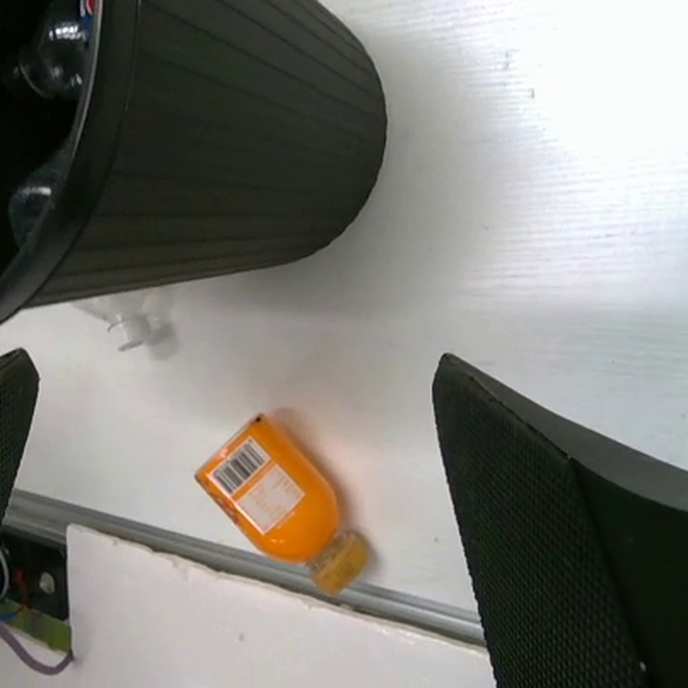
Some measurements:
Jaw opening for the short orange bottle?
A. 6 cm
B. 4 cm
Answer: A.
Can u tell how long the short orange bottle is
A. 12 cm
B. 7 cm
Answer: A.
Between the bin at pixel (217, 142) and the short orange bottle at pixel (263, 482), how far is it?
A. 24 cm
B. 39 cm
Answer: A.
